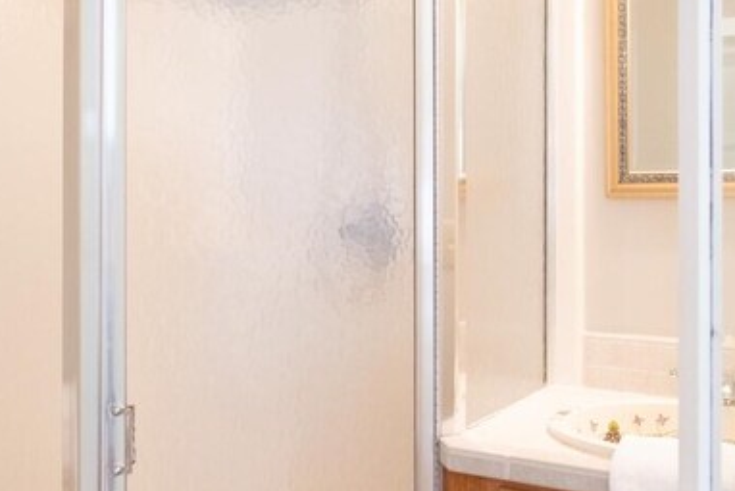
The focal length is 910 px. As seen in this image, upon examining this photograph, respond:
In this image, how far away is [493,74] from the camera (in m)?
1.88

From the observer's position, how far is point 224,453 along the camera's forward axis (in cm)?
162

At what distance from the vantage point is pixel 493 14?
1.89 meters

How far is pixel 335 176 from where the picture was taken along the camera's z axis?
165 cm

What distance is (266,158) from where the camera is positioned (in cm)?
163

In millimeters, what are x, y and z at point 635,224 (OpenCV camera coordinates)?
(606, -47, 2067)

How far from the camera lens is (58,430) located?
1.60 meters

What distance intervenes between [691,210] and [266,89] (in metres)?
0.86

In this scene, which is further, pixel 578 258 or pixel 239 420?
pixel 578 258

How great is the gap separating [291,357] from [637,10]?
111 cm

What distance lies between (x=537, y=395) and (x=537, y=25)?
32.9 inches

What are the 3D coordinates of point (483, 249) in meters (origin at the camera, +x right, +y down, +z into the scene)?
(0.23, 0.01, 1.82)

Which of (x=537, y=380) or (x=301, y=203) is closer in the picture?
(x=301, y=203)

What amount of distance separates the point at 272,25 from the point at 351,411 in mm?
709

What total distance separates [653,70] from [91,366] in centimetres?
134

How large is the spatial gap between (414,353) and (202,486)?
45cm

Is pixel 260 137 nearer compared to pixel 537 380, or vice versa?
pixel 260 137

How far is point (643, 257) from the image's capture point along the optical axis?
2054 mm

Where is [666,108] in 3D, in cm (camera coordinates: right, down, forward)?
(65, -30, 200)

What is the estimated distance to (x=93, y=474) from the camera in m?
1.53

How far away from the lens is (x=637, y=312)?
2.05 m
